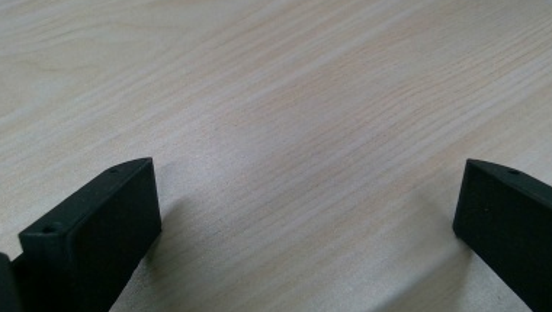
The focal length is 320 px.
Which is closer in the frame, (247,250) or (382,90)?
(247,250)

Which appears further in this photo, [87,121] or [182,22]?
[182,22]

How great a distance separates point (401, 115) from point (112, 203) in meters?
0.139

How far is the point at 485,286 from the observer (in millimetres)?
125

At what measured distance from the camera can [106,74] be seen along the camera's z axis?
173 millimetres

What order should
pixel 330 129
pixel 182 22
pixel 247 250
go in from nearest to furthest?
pixel 247 250 → pixel 330 129 → pixel 182 22

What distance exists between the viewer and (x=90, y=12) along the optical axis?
0.195m

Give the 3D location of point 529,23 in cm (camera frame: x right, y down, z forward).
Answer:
(15.7, -8.2, 19.3)

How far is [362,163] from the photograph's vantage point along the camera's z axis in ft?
0.491

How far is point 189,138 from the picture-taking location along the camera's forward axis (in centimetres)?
15.5

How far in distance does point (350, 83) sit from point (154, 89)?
0.346 ft

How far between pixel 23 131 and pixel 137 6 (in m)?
0.099

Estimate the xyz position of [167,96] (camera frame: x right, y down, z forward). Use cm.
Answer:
(-5.7, -3.1, 16.6)

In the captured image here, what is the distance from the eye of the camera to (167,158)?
0.151 meters

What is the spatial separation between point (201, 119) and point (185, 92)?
0.020 meters

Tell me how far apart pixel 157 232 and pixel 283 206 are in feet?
0.174

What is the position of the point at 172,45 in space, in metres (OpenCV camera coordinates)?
(-0.060, -0.064, 0.182)

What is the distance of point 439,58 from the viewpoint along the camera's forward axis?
0.587 feet

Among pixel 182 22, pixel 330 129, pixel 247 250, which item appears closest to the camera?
pixel 247 250

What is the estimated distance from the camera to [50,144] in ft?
0.505

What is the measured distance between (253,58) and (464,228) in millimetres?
132

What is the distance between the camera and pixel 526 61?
0.584 feet
